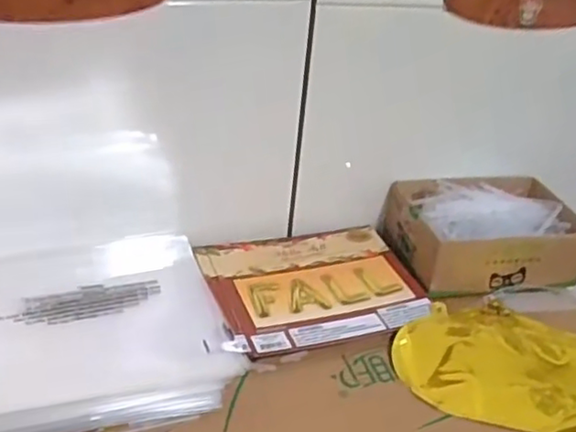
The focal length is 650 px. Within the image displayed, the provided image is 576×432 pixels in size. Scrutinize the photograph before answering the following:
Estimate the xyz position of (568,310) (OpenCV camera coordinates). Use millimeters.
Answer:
(307, 104, 712)

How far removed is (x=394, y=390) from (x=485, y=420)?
7.9 centimetres

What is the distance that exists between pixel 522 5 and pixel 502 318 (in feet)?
1.047

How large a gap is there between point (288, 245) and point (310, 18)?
242 mm

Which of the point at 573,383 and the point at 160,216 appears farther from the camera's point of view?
the point at 160,216

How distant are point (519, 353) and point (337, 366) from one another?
0.584ft

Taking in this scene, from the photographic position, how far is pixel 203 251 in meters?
0.697

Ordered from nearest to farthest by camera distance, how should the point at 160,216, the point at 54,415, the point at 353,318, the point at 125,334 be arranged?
the point at 54,415 < the point at 125,334 < the point at 353,318 < the point at 160,216

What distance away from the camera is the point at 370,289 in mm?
661

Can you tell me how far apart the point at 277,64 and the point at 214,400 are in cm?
32.2

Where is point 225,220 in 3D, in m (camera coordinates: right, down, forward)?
(-0.068, 0.005, 0.720)

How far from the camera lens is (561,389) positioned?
1.880 feet

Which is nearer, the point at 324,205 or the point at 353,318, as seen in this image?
the point at 353,318

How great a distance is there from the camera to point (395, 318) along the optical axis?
627 mm

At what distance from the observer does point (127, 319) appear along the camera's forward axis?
575 mm

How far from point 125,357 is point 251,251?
0.204 metres

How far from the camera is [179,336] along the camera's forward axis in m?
0.563

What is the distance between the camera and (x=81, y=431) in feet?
1.634

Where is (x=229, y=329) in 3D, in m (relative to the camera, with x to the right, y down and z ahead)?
(-0.051, 0.099, 0.572)

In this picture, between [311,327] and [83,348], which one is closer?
[83,348]

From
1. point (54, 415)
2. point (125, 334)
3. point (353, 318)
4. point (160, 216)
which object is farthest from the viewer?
point (160, 216)

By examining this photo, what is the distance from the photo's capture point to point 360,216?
2.470ft

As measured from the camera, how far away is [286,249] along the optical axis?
712 millimetres
